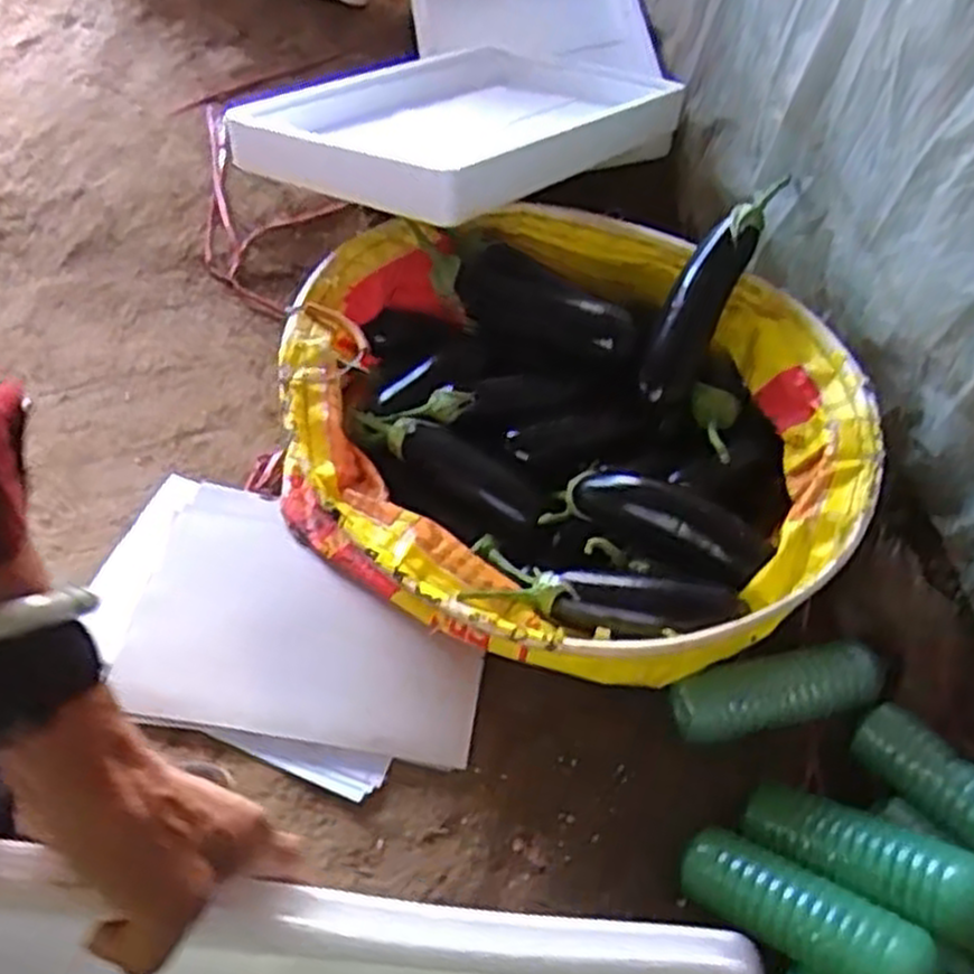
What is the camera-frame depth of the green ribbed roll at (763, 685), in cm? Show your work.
Opposite edges: (672, 715), (884, 666)
Real size across the view ≈ 23.0 cm
Size in pixels = √((884 - 672)² + (715 - 666)²) = 218 px
Focal length ≈ 890 px
Depth = focal length × real size / size in pixels = 890 × 23.0 / 218 = 93.9 cm
